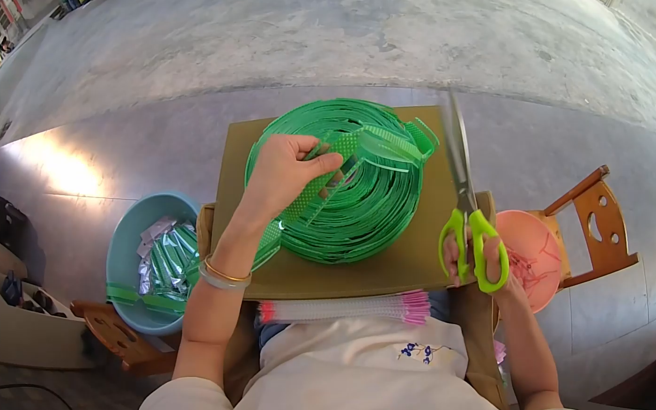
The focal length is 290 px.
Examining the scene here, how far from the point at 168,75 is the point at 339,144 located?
1690mm

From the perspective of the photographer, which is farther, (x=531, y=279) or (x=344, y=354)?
(x=531, y=279)

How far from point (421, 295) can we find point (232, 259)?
269 mm

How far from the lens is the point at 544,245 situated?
1.807 ft

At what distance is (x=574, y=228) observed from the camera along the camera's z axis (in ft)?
2.747

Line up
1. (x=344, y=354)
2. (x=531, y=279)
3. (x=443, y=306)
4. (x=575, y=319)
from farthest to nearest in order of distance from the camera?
1. (x=575, y=319)
2. (x=531, y=279)
3. (x=443, y=306)
4. (x=344, y=354)

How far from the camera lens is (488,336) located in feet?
1.209

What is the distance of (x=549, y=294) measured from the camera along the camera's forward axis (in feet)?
1.579

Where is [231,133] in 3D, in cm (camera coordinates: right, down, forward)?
(-19.9, -14.3, 55.5)

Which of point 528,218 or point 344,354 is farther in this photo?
point 528,218

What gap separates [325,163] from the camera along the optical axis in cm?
29.6

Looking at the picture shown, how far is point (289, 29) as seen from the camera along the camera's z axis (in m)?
1.462

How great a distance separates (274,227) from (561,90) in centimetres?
174.6

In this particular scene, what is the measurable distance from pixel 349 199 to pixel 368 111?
169mm

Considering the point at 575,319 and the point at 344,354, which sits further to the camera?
the point at 575,319

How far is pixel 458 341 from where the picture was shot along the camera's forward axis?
377mm

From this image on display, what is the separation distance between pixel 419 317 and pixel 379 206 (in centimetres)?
17.2

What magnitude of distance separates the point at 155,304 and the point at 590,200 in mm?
1068

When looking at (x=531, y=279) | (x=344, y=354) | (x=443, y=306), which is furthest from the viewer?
(x=531, y=279)

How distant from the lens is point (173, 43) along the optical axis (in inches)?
62.99

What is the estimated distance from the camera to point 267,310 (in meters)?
0.390

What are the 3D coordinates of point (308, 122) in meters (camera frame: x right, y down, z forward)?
(-0.034, -0.139, 0.476)

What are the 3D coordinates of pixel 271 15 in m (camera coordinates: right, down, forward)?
(-0.392, -1.209, 1.539)
